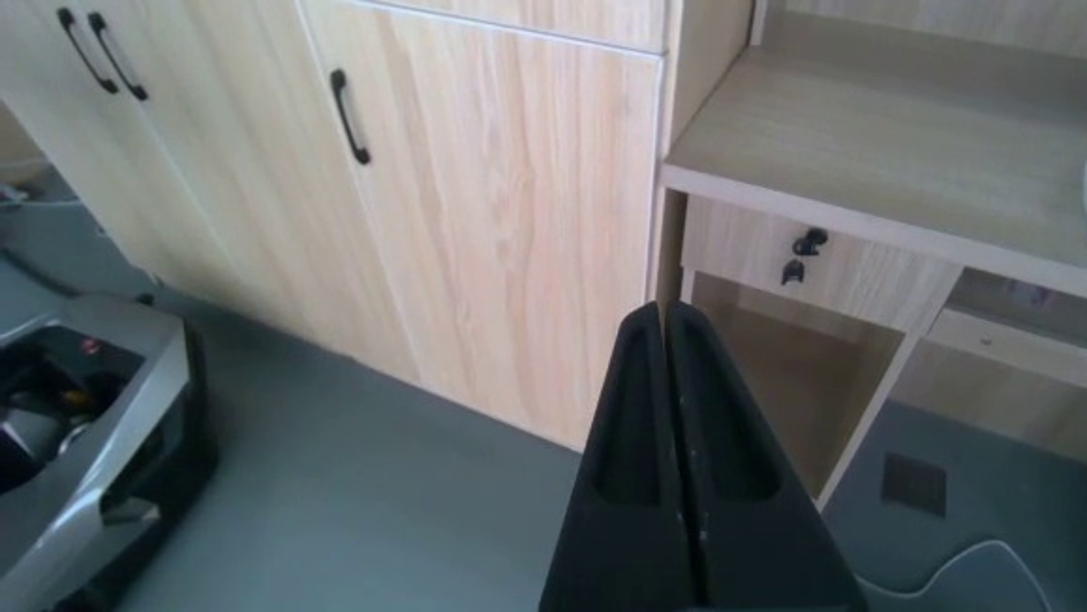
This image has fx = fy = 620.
[request] Guess the length of the keyed drawer at x=840, y=273. (in centimeters) No need to be exact.
[reply] ~27 cm
